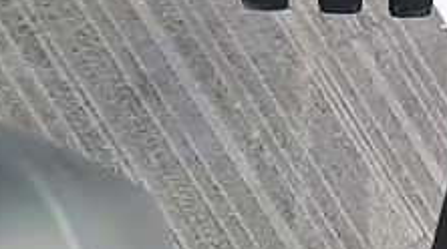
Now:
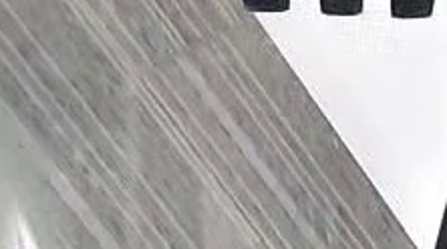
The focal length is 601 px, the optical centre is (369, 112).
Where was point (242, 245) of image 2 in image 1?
[405, 238]
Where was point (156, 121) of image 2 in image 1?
[328, 103]
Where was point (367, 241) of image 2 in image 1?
out of view
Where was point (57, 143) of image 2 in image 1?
[237, 118]
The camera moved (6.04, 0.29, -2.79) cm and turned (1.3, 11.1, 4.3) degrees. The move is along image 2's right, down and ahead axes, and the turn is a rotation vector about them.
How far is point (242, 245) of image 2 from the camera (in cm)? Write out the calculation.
Match in image 1: (405, 238)
Lens distortion: small
Without the rotation = (405, 238) rotated by (-1.3, -11.1, -4.3) degrees = (298, 254)
Parallax in x = 298 - 242 = 56 px
Pixels from centre = 298 - 369 = -71 px
Depth = (focal length * move right - pixels from centre * move ahead) / parallax = (601 * 6.04 - (-71) * (-2.79)) / 56 = (3630.04 - 198.09) / 56 = 3431.95 / 56 = 61.3 cm
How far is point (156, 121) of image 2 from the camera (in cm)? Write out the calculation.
Match in image 1: (328, 103)
Lens distortion: small
Without the rotation = (328, 103) rotated by (-1.3, -11.1, -4.3) degrees = (208, 124)
Parallax in x = 208 - 156 = 52 px
Pixels from centre = 208 - 369 = -161 px
Depth = (focal length * move right - pixels from centre * move ahead) / parallax = (601 * 6.04 - (-161) * (-2.79)) / 52 = (3630.04 - 449.19) / 52 = 3180.85 / 52 = 61.2 cm
